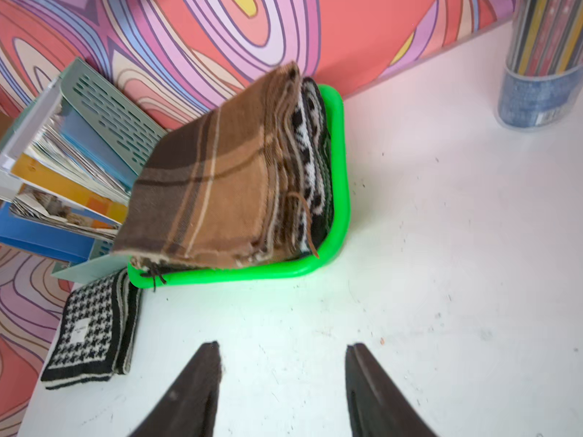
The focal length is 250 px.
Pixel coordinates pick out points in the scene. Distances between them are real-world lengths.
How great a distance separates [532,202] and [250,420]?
0.40 meters

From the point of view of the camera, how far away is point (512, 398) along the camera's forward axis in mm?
215

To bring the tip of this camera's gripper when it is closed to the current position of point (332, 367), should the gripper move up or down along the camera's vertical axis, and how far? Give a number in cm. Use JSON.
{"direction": "down", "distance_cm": 11.2}

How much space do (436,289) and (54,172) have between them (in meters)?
0.55

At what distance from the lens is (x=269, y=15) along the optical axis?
15.27 inches

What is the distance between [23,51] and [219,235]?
508mm

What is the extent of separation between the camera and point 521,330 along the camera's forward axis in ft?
0.76

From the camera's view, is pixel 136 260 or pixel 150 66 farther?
pixel 150 66

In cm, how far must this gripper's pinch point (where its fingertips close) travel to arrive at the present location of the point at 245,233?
16.4

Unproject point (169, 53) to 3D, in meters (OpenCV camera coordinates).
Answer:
(-0.215, -0.273, 0.429)

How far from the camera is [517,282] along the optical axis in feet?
0.81

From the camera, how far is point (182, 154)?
1.207 feet

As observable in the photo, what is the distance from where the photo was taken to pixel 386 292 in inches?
11.60

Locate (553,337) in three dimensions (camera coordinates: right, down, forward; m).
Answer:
(0.231, 0.097, 0.220)

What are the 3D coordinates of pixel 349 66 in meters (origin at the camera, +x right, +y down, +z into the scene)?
(0.106, -0.261, 0.451)

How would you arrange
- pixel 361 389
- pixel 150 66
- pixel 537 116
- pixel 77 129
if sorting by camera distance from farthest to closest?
pixel 150 66 → pixel 77 129 → pixel 537 116 → pixel 361 389

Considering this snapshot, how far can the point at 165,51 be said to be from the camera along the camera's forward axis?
428 mm

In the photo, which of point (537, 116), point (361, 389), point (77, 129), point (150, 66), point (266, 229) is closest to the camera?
point (361, 389)

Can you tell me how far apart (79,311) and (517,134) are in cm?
79.7

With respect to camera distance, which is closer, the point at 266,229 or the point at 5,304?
the point at 266,229

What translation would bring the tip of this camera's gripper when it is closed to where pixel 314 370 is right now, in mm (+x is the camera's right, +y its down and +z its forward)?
(28, 120, 200)

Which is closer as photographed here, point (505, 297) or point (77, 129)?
point (505, 297)

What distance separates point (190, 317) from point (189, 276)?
0.14 m

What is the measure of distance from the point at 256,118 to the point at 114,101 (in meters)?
0.35

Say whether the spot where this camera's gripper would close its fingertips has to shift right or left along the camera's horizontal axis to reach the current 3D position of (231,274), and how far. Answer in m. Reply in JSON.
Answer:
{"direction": "left", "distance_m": 0.071}

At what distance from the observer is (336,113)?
0.32 m

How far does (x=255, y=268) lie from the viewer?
0.28 metres
